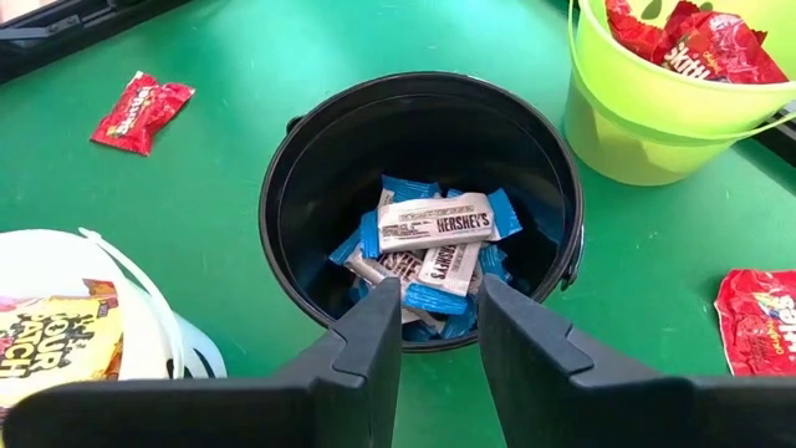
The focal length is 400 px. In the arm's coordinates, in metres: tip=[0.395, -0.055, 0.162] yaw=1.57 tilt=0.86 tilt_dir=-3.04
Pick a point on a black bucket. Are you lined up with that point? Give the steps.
Black bucket: pixel (422, 204)
Going straight down, the gripper lands at: (449, 338)
Gap right in the image: about -0.013 m
Gap up in the image: about 0.091 m
Image right, in the arm's axes = (cos(yaw), sin(yaw)) = (cos(1.57), sin(1.57)) = (0.001, 1.000)
Image up, in the arm's axes = (-sin(yaw), cos(yaw)) = (-1.000, 0.001)
Move = gap right * image right + gap up * image up = -0.013 * (0.001, 1.000) + 0.091 * (-1.000, 0.001) = (-0.091, -0.013) m
Goal = tip + move = (0.395, -0.055) + (-0.091, -0.013) = (0.304, -0.068) m
Distance to move = sqrt((-0.091)^2 + (-0.013)^2) = 0.092 m
Lined up (within 0.02 m)? 0.092 >= 0.02, so no
